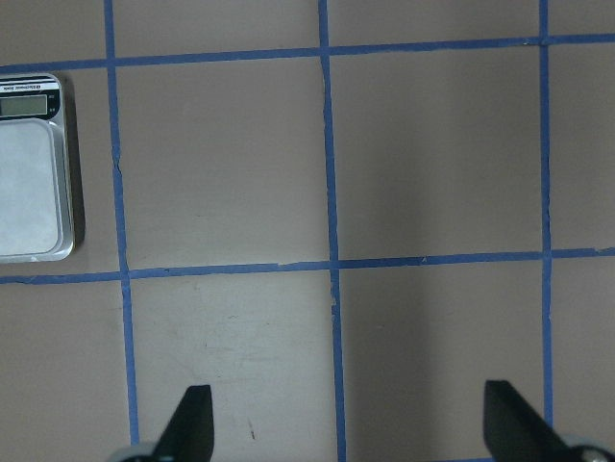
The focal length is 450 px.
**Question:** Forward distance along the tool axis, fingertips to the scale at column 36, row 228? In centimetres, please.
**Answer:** 31.6

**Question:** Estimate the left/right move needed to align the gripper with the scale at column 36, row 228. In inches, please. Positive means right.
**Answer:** -12.0

